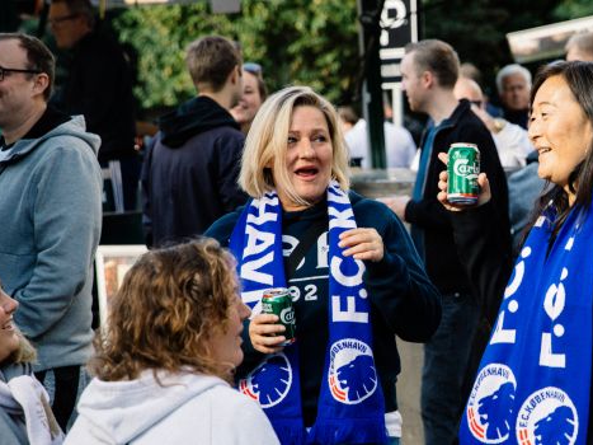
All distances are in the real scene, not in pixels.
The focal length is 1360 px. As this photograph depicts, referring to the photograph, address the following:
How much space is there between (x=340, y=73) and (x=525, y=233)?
2732cm

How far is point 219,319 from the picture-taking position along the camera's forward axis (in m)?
3.33

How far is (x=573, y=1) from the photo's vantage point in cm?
2869

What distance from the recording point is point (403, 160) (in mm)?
12019

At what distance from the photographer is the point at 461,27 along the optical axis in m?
28.1

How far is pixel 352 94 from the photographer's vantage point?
990 cm

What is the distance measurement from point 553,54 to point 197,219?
947 centimetres

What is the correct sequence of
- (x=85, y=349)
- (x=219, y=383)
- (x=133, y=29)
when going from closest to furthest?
(x=219, y=383)
(x=85, y=349)
(x=133, y=29)

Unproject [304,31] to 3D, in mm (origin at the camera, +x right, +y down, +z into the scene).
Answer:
(175, -4402, 31332)

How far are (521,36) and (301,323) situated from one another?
12202mm

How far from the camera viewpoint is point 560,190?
4.16 metres

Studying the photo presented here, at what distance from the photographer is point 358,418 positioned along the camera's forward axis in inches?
172

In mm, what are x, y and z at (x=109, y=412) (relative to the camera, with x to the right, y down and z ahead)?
(-444, 452, 3232)

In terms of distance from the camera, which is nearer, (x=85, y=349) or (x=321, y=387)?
(x=321, y=387)

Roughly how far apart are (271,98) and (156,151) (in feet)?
8.64

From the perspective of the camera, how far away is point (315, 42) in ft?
102

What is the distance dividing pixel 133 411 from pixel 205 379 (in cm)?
18

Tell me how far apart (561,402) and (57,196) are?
2.36 meters

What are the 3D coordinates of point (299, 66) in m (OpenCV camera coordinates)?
(0.06, -3.66, 31.97)

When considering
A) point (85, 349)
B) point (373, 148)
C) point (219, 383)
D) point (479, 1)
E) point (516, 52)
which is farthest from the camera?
point (479, 1)

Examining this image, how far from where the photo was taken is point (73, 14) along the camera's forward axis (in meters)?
9.80

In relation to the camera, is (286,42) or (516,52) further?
(286,42)

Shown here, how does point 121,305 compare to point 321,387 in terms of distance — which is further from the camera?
point 321,387
